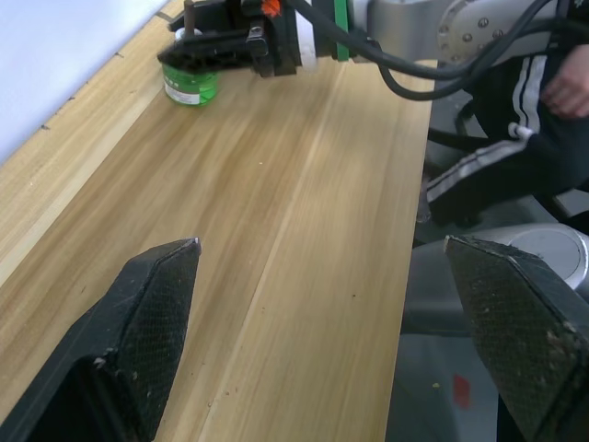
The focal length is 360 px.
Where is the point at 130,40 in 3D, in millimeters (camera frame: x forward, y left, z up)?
(329, 151, 165)

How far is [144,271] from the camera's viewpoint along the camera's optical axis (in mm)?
74

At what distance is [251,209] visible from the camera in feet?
0.89

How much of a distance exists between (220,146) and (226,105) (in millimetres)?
45

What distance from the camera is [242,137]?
299mm

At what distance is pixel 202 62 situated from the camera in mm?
250

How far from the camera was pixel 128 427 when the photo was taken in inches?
2.48

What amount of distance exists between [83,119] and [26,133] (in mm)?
40

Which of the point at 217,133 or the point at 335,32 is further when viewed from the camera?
the point at 217,133

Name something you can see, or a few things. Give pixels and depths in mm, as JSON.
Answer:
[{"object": "wooden bench", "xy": [276, 229], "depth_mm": 268}, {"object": "green bottle", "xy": [189, 85], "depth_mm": 271}]

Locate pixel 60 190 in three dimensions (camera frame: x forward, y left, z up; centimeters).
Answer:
(24.0, 15.7, 2.0)

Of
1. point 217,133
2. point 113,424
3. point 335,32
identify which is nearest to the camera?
point 113,424

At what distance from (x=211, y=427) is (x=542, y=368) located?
0.19 m

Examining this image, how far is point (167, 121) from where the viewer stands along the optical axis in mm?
290

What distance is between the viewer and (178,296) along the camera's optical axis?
8.4cm

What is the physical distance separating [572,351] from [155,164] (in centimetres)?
26.5

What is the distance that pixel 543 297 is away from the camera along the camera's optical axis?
0.215 ft

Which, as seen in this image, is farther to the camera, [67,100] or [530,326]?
[67,100]
